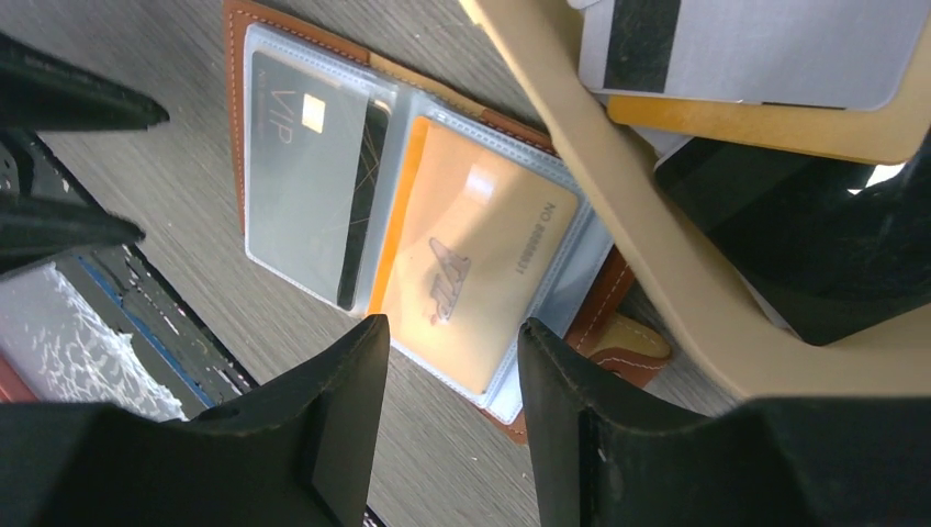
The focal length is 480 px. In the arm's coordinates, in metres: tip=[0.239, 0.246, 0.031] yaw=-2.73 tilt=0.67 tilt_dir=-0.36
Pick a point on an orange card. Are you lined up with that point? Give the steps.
Orange card: pixel (478, 269)
Where the gripper would land if it went straight down: (465, 313)
Offset right in the picture ≈ 0.005 m
Offset up in the picture ≈ 0.017 m
Picture right, in the arm's axes = (cos(yaw), sin(yaw)) = (cos(-2.73), sin(-2.73)) = (-0.916, -0.400)
Picture up, in the arm's axes = (-sin(yaw), cos(yaw)) = (0.400, -0.916)
Move = offset right × picture right + offset up × picture up = 0.005 × (-0.916, -0.400) + 0.017 × (0.400, -0.916) = (0.002, -0.018) m
New position = tip + move = (0.239, 0.246) + (0.002, -0.018) = (0.241, 0.228) m
Length of the move = √(0.002² + (-0.018)²) = 0.018 m
Lined up (within 0.02 m)? 0.018 < 0.02, so yes
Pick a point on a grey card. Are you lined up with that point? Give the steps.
Grey card: pixel (302, 176)
Where the gripper would land if it went straight down: (465, 313)
Offset right in the picture ≈ -0.063 m
Offset up in the picture ≈ 0.039 m
Picture right, in the arm's axes = (cos(yaw), sin(yaw)) = (cos(-2.73), sin(-2.73)) = (-0.916, -0.400)
Picture up, in the arm's axes = (-sin(yaw), cos(yaw)) = (0.400, -0.916)
Move = offset right × picture right + offset up × picture up = -0.063 × (-0.916, -0.400) + 0.039 × (0.400, -0.916) = (0.073, -0.011) m
New position = tip + move = (0.239, 0.246) + (0.073, -0.011) = (0.312, 0.235) m
Length of the move = √(0.073² + (-0.011)²) = 0.074 m
Lined up (within 0.02 m)? 0.074 ≥ 0.02, so no
